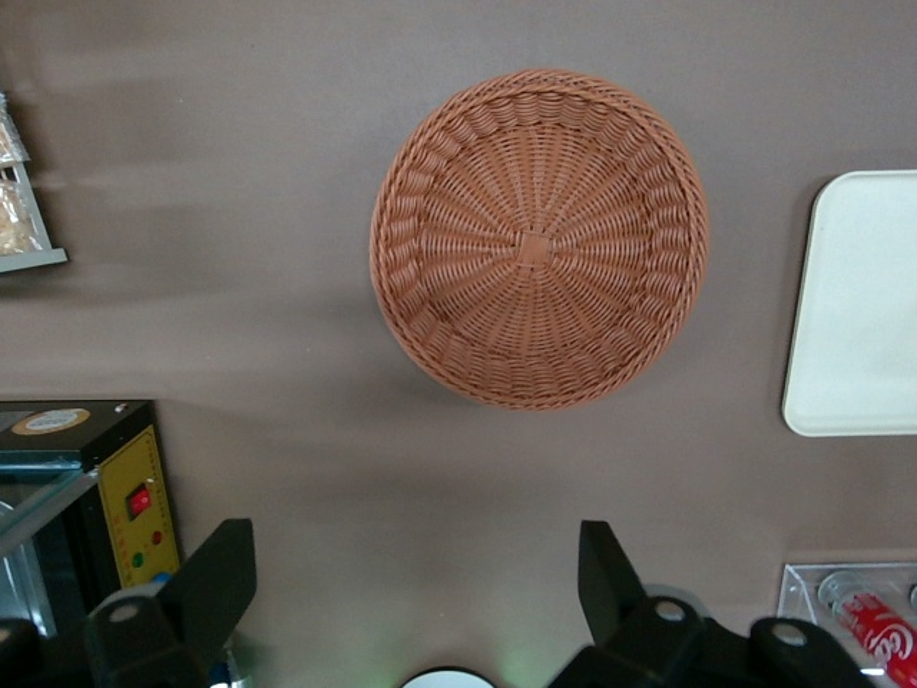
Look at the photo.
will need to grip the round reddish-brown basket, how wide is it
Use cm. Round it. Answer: 29
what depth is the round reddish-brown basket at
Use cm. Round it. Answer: 52
